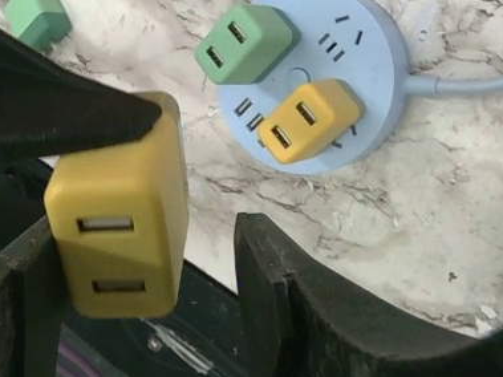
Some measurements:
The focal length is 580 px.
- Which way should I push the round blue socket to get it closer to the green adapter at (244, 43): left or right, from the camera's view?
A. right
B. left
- B. left
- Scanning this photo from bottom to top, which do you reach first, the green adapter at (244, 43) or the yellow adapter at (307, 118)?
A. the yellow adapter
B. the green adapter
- A. the yellow adapter
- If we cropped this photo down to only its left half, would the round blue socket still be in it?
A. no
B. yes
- A. no
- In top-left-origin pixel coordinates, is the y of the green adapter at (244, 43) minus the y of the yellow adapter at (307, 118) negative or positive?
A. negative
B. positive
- A. negative
